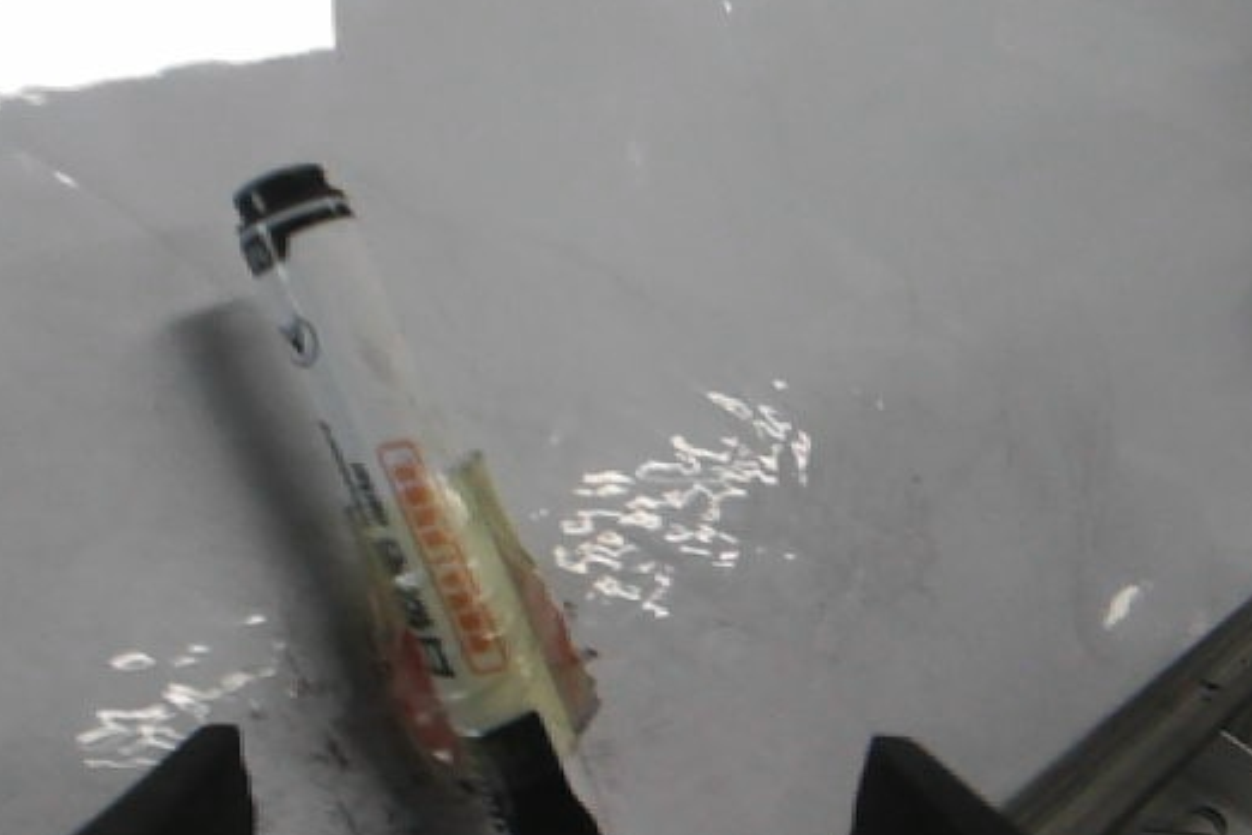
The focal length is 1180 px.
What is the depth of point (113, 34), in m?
0.177
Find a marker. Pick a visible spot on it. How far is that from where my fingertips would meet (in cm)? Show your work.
Where the fingertips would meet: at (556, 813), depth ≈ 11.6 cm
Marker: at (492, 694), depth ≈ 14.6 cm
Ahead = object depth - fingertip depth = 14.6 - 11.6 = 3.0 cm
Right of the fingertips ≈ -0.8 cm
Down from the fingertips ≈ -0.6 cm
Straight-line distance = sqrt(ahead^2 + right^2 + down^2) = sqrt(3.0^2 + (-0.8)^2 + (-0.6)^2) = 3.2 cm
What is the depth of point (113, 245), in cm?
17.2
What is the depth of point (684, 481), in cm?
22.2
